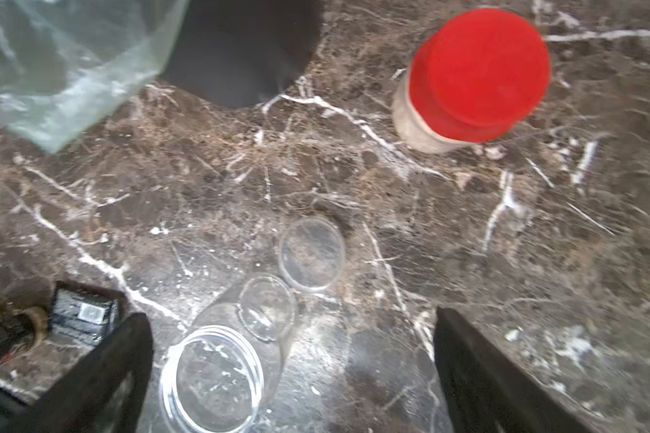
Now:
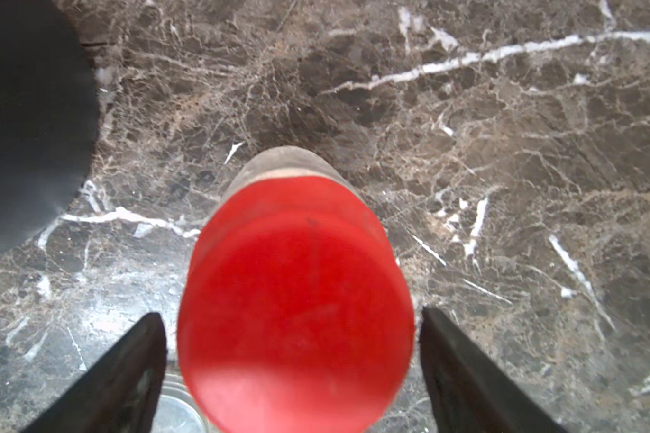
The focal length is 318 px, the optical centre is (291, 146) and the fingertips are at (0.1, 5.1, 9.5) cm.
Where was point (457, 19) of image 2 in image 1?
[580, 7]
